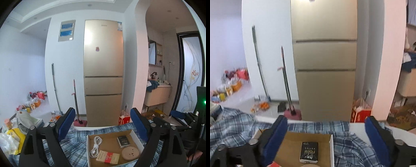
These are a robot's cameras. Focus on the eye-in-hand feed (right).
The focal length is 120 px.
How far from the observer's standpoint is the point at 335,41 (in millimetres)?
897

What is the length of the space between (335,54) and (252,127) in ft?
2.560

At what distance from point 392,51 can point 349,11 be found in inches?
21.00

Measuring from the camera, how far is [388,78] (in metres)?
1.029

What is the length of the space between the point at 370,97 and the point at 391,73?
1.280 ft

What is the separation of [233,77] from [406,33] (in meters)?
3.194

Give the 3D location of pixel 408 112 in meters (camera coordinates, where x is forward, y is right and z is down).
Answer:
(1.347, 1.373, 0.436)

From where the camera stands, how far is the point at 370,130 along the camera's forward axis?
92mm

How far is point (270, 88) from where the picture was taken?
70.61 inches

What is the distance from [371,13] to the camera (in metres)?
1.085

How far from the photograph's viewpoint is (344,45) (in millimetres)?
897

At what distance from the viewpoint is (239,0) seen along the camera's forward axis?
232.2 centimetres

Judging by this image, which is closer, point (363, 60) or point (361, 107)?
point (361, 107)

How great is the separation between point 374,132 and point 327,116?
117.9 cm

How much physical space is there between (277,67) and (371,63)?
1.190 meters

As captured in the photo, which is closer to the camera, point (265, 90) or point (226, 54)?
point (265, 90)

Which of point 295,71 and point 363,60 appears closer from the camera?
point 295,71

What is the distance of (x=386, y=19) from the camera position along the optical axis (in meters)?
0.807

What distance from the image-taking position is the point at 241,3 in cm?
243.5

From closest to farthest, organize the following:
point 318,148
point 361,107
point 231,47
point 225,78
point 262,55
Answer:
point 318,148 < point 361,107 < point 262,55 < point 225,78 < point 231,47

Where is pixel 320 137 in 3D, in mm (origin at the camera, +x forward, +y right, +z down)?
(338, 19, 159)

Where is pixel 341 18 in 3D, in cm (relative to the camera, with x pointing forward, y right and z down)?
(81.4, 20.5, -49.0)

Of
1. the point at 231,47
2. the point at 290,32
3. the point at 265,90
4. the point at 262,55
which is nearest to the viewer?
the point at 290,32
